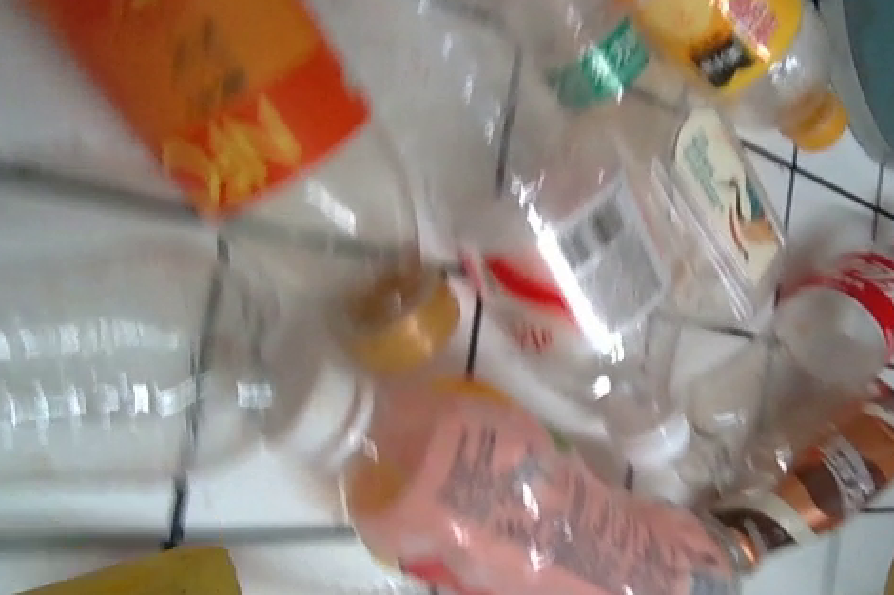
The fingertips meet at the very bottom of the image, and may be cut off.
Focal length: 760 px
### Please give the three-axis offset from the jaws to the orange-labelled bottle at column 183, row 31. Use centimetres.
8.9 to the left / 5.3 up / 11.8 forward

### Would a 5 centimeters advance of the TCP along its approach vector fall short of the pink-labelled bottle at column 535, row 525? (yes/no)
yes

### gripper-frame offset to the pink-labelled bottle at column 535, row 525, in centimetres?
0.7 to the left / 9.7 down / 11.7 forward

